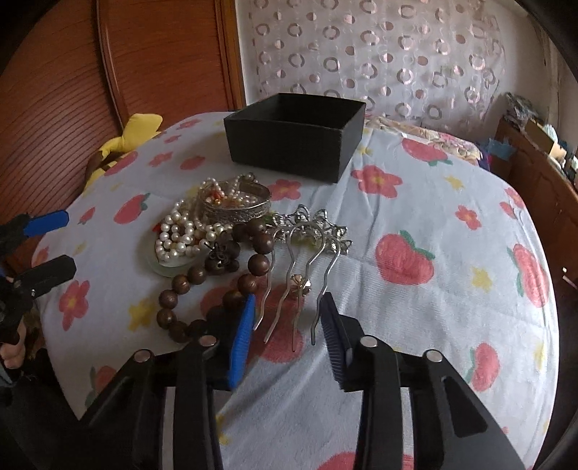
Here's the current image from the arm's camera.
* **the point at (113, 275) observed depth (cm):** 15
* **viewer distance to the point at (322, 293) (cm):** 13
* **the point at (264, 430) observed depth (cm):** 8
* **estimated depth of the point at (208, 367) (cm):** 7
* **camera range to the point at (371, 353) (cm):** 7
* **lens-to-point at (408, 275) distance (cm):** 14
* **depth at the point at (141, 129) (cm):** 51
